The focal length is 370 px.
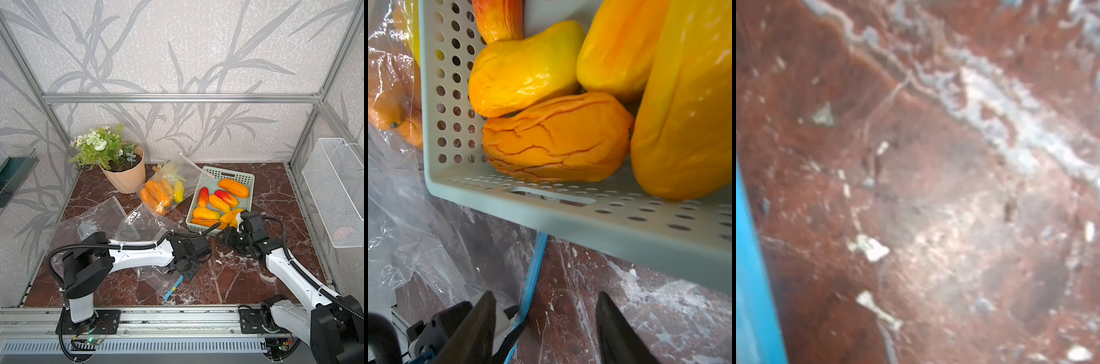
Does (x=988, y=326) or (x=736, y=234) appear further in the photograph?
(x=988, y=326)

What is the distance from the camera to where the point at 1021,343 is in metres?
0.10

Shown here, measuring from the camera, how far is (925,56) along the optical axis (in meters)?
0.08

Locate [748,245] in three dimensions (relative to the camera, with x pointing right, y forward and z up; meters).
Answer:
(-0.036, 0.075, -0.013)

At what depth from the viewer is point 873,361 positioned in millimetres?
88

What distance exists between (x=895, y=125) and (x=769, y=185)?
0.03m

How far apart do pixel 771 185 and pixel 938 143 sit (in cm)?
3.6

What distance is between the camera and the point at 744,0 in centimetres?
7.0

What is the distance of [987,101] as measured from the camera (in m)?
0.09

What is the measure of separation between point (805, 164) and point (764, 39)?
0.081 ft

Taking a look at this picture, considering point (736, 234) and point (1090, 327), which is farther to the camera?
point (1090, 327)

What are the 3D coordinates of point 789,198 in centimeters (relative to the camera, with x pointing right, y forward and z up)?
(-2.7, 7.7, -0.3)

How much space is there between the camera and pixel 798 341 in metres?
0.08

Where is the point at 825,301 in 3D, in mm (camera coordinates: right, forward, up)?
(-20, 83, -26)

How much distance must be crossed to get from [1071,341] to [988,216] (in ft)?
0.12

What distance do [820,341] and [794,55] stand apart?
60 millimetres

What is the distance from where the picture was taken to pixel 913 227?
0.283 ft

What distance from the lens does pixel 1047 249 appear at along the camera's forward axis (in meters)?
0.10

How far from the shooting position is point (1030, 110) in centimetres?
9.0

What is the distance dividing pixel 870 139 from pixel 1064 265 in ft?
0.17
